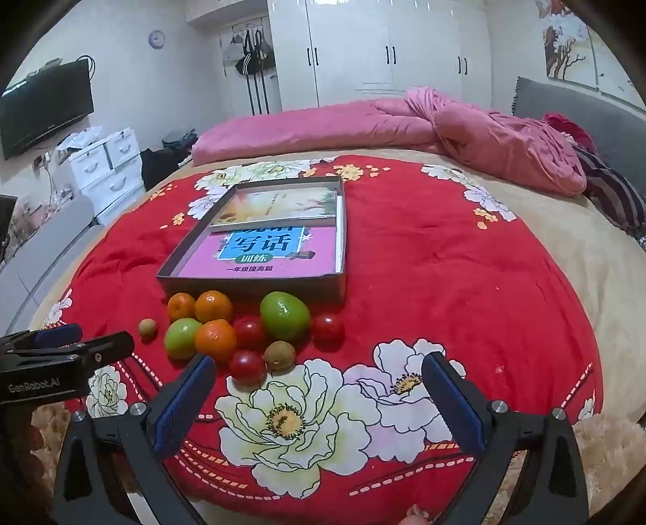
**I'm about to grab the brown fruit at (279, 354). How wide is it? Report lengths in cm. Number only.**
2.7

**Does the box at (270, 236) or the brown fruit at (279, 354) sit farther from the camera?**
box

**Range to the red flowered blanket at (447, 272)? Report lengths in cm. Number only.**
26.6

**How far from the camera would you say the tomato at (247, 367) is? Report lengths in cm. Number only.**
19.1

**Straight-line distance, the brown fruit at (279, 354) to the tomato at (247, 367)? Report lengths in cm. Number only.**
2.9

